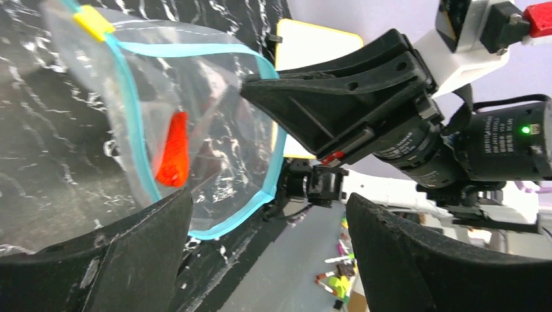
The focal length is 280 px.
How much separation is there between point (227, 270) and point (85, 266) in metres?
0.492

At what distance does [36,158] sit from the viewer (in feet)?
0.997

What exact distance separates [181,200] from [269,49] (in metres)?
0.556

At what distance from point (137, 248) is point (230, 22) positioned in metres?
0.529

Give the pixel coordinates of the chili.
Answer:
(174,159)

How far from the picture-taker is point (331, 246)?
0.848m

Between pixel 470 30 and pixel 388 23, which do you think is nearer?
pixel 470 30

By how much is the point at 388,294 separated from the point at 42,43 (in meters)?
0.403

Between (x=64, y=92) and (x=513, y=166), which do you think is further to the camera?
(x=64, y=92)

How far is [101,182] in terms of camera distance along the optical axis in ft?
1.165

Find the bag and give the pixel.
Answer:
(215, 117)

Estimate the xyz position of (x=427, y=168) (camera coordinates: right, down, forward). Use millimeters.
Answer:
(138, 9, 247)

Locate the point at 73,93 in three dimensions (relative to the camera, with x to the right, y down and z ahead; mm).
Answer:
(-235, -78, 331)

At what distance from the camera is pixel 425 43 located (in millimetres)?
202

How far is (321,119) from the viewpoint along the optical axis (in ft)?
0.719

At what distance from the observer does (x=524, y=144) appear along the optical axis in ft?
0.620

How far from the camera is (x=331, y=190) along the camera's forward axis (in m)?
0.556

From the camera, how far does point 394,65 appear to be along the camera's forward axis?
186 mm

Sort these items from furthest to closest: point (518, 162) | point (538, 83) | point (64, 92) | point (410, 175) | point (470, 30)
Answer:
point (538, 83), point (64, 92), point (410, 175), point (518, 162), point (470, 30)
